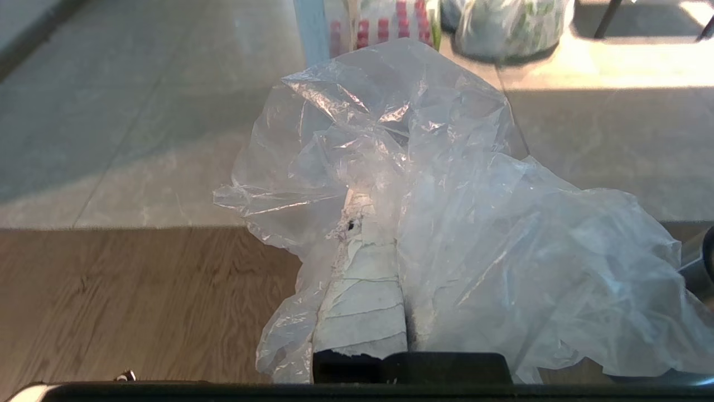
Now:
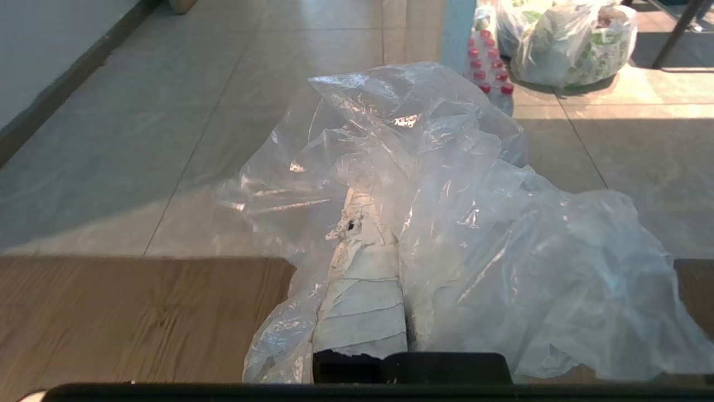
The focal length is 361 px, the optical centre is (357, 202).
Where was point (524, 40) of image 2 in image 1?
[466, 11]
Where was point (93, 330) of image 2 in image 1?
[16, 299]
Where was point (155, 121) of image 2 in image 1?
[96, 99]
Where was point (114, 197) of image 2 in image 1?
[47, 173]
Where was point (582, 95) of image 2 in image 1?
[521, 66]
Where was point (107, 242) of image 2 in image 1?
[38, 216]
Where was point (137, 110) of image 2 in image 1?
[78, 87]
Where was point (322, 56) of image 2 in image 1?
[269, 31]
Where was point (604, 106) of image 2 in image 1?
[541, 77]
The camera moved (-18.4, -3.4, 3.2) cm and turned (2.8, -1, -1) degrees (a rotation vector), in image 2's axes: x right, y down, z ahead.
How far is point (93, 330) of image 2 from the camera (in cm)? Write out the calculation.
In image 1: (16, 299)
Lens distortion: small
Without the rotation = (16, 299) rotated by (-2.8, 1, 1) degrees = (21, 310)
Parallax in x = 21 - 93 = -72 px
Pixels from centre = 21 - 357 = -336 px
Depth = (focal length * move right - pixels from centre * move ahead) / parallax = (361 * (-18.4) - (-336) * 3.2) / (-72) = (-6642.4 - (-1075.2)) / (-72) = -5567.2 / (-72) = 77.3 cm
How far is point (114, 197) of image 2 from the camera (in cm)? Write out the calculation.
In image 1: (47, 173)
Lens distortion: small
Without the rotation = (47, 173) rotated by (-2.8, 1, 1) degrees = (59, 186)
Parallax in x = 59 - 114 = -55 px
Pixels from centre = 59 - 357 = -298 px
Depth = (focal length * move right - pixels from centre * move ahead) / parallax = (361 * (-18.4) - (-298) * 3.2) / (-55) = (-6642.4 - (-953.6)) / (-55) = -5688.8 / (-55) = 103.4 cm
